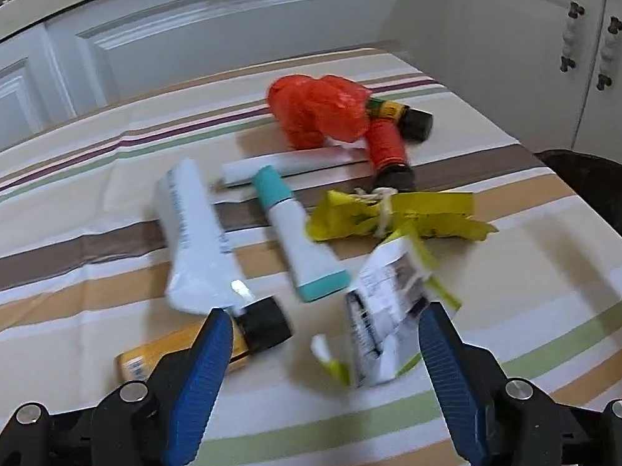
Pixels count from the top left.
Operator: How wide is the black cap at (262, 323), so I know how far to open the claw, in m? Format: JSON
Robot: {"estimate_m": 0.018}
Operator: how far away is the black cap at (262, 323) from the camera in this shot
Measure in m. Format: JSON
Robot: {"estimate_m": 0.142}
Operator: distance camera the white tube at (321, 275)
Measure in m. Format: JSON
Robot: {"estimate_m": 0.175}
